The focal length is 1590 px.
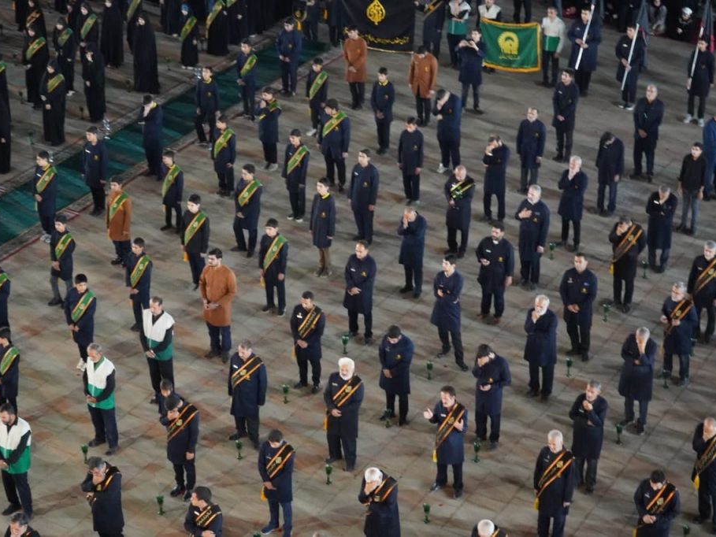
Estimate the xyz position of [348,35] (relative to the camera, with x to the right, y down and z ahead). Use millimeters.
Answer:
(-182, -4490, 30499)

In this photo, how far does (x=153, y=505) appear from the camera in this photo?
2052cm

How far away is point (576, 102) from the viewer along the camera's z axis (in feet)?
94.5

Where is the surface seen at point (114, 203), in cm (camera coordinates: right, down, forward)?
(-382, -102, 2487)

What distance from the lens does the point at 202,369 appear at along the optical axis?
76.2ft

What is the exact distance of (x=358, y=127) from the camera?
30422mm

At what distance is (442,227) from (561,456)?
28.1ft

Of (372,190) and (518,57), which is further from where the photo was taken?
(518,57)

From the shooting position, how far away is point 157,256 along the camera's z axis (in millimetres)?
26027

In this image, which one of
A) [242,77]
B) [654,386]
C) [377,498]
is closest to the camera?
[377,498]

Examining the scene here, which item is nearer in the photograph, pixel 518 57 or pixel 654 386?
pixel 654 386

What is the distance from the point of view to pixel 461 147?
98.0ft

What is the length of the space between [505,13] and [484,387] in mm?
16701

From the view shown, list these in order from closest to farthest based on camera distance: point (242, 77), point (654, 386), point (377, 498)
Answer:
point (377, 498) → point (654, 386) → point (242, 77)

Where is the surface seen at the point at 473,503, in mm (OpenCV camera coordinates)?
(1501, 3068, 20713)

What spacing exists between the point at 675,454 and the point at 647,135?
8.29 metres

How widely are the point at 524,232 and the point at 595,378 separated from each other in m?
2.77

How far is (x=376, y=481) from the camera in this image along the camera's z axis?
18767 millimetres

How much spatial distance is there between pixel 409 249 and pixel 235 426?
14.2 feet

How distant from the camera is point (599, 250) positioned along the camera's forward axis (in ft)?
87.4

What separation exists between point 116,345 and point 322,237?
3.72m

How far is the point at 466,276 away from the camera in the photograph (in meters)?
25.7

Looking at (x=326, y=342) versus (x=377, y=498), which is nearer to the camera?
(x=377, y=498)
